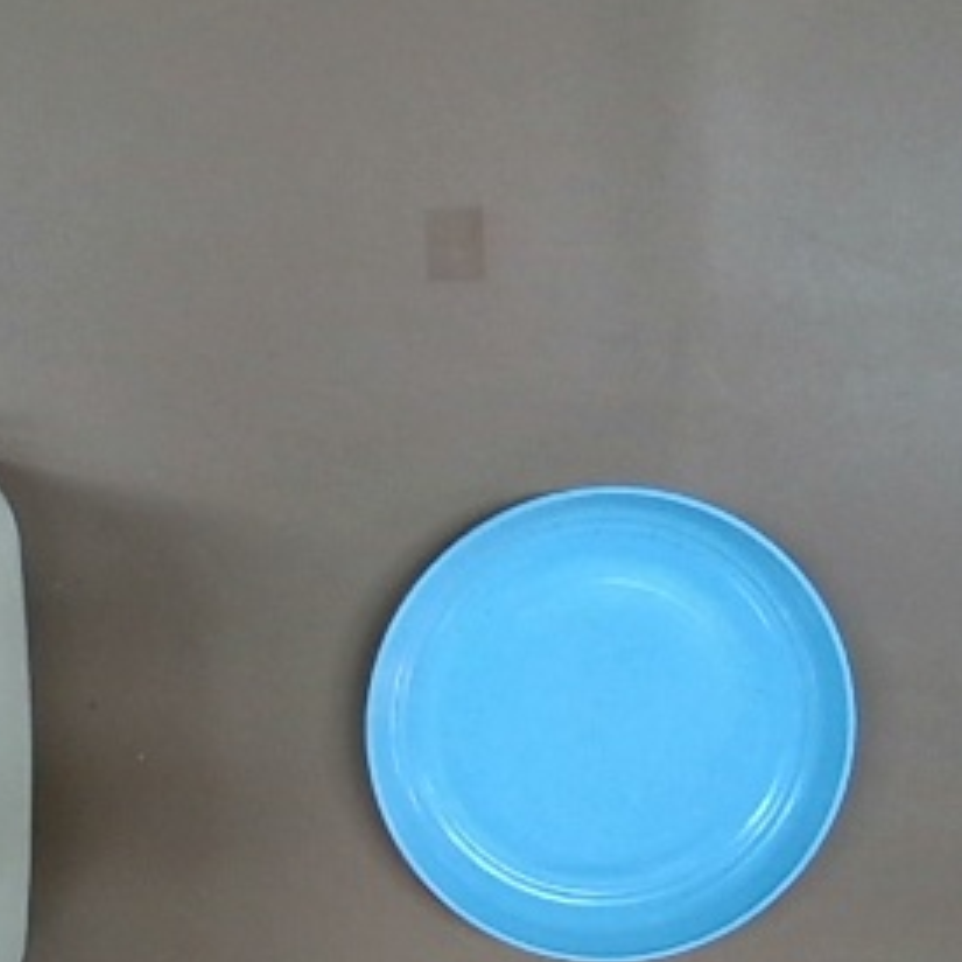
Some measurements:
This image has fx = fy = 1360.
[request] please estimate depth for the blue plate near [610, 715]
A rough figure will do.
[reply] Roughly 56 cm.
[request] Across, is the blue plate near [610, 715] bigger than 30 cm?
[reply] No
